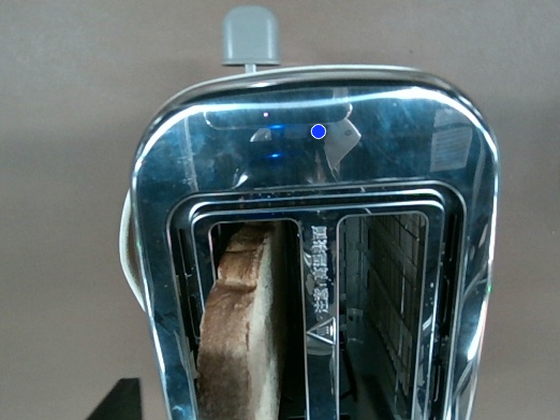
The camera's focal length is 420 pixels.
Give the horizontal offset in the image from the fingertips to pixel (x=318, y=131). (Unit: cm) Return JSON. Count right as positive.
{"right_cm": 2.5}
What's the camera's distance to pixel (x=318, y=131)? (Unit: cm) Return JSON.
{"result_cm": 15.2}
